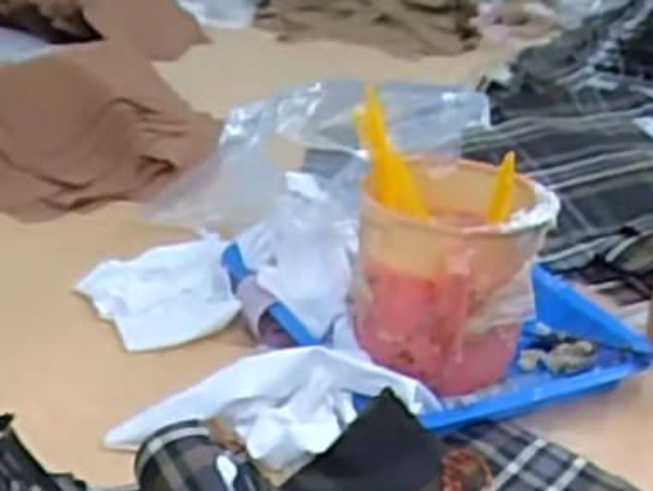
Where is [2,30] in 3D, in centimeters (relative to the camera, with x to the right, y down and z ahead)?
(-42.8, -28.5, 138.7)

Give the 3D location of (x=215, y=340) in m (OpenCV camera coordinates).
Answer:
(-0.078, 0.066, 0.728)

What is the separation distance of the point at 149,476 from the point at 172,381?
0.199 meters

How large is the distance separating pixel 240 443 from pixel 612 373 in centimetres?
24.3

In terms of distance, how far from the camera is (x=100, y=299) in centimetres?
74.8

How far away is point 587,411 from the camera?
0.663 metres

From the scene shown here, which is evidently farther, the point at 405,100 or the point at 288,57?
the point at 288,57

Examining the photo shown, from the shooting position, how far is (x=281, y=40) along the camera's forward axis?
149.0 centimetres

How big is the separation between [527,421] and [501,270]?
0.318 feet

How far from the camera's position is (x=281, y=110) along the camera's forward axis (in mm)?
656

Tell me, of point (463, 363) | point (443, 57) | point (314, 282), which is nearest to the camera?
point (463, 363)

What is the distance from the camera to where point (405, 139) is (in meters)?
0.682

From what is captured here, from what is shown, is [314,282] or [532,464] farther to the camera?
[314,282]

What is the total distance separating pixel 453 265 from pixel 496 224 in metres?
0.036

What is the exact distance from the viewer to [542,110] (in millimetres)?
1129

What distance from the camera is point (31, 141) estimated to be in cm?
94.2

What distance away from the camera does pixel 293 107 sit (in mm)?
658

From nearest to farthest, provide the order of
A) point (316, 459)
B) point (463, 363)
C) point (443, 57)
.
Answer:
point (316, 459) < point (463, 363) < point (443, 57)

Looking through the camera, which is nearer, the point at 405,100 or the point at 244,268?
the point at 405,100

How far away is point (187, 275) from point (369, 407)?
236mm

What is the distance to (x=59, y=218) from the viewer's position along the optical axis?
0.902 m

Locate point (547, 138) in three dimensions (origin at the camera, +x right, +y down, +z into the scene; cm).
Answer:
(22.5, -10.9, 105.2)

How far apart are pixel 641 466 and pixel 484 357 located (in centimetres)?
11.6
